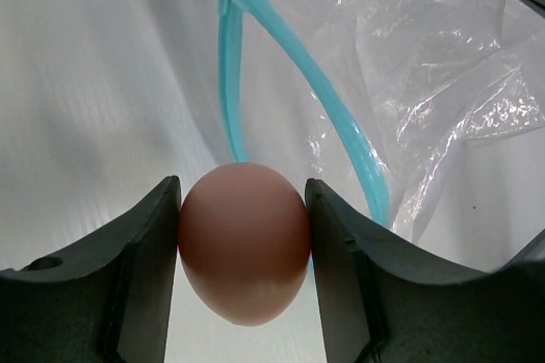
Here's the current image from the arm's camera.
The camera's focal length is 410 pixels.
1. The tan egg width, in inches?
Roughly 1.6 in
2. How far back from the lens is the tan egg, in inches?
Roughly 4.7 in
